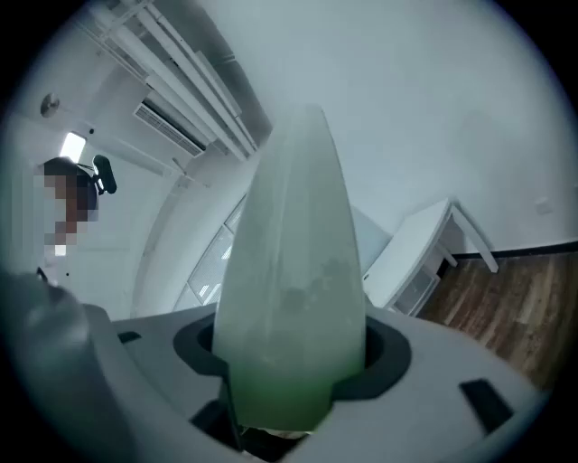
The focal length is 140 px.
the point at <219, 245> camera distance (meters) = 1.67
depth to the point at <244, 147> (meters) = 1.65
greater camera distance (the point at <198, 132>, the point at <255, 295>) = point at <198, 132>
